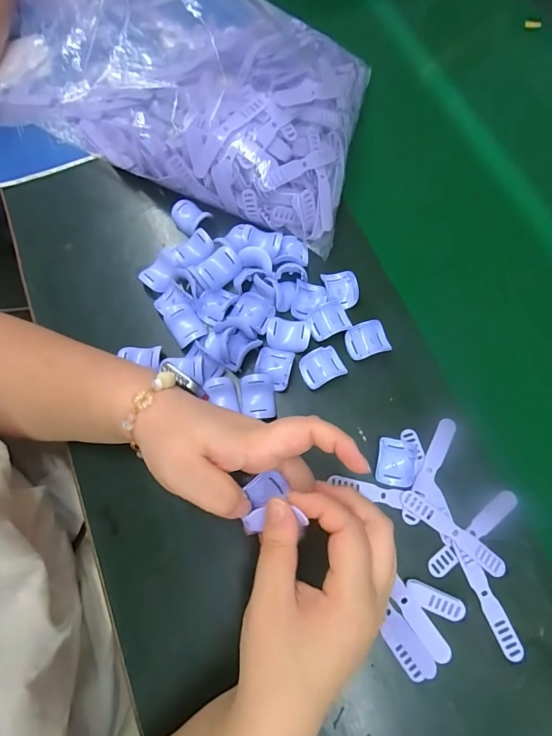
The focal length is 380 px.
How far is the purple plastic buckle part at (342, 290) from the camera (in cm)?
36.6
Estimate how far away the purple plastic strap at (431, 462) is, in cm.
32.2
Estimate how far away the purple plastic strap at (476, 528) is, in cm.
30.7
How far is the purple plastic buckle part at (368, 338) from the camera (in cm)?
35.2
